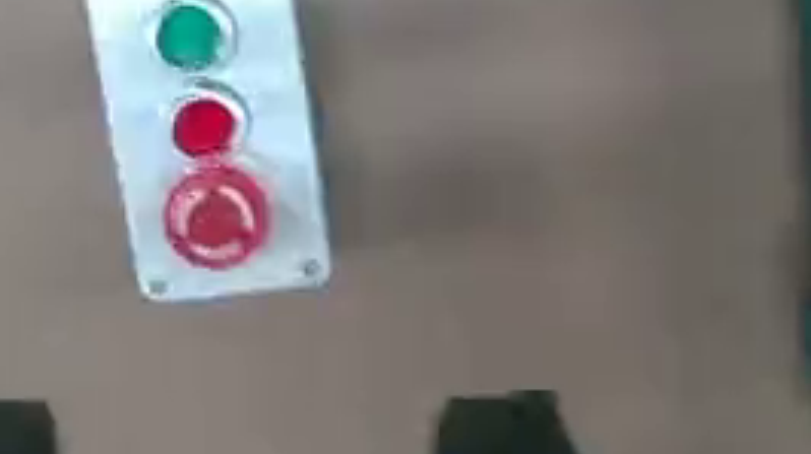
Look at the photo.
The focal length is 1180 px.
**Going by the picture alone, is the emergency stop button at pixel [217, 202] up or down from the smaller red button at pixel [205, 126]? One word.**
Down.

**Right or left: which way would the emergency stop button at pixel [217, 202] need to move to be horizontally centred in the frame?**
Right.

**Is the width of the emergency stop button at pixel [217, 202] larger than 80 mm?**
Nope.

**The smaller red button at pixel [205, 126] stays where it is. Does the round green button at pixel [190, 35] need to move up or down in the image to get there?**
Down.

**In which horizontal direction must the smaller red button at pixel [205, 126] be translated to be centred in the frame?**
Right.

